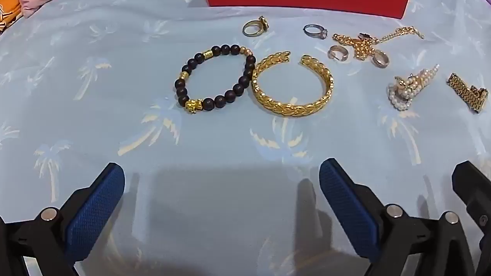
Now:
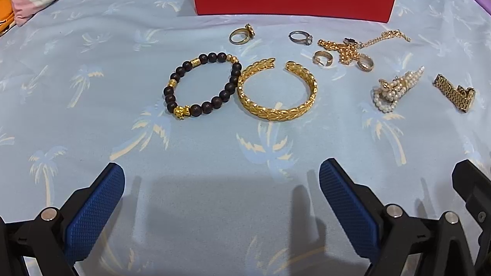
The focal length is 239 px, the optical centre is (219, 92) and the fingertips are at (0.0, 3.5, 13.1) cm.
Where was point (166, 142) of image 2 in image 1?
[176, 136]
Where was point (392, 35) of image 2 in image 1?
[406, 32]
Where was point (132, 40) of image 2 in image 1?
[140, 31]
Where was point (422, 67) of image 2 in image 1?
[437, 65]
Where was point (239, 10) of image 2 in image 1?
[251, 2]
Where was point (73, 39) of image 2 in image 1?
[80, 30]
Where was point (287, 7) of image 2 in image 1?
[300, 0]
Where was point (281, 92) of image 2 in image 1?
[296, 86]
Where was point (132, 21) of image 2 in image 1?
[141, 12]
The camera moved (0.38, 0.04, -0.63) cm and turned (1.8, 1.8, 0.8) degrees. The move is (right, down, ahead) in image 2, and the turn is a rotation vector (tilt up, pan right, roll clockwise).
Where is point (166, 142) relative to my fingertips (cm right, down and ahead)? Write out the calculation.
Same point in image 1: (176, 136)
Lens distortion: small
With the camera's turn undone = (176, 136) rotated by (-1.8, -1.8, -0.8) degrees = (169, 145)
Parallax in x = 169 − 166 = 3 px, too small to triangulate
Depth ≈ 15.4 cm
Right of the camera ≈ -3.6 cm
Down from the camera ≈ 3.3 cm
From the fingertips = (right, down, depth) − fingertips = (-3.6, 3.3, 15.4) − (0.0, 3.5, 13.1) = (-3.6, -0.2, 2.3) cm
Would closing now pinch that exact spot? no
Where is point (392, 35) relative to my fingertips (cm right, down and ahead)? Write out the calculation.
Same point in image 1: (406, 32)
Lens distortion: too large to triangulate
Depth ≈ 21.4 cm
Right of the camera ≈ 19.6 cm
Down from the camera ≈ -6.4 cm
From the fingertips = (right, down, depth) − fingertips = (19.6, -6.4, 21.4) − (0.0, 3.5, 13.1) = (19.6, -9.9, 8.3) cm
Would closing now pinch that exact spot? no
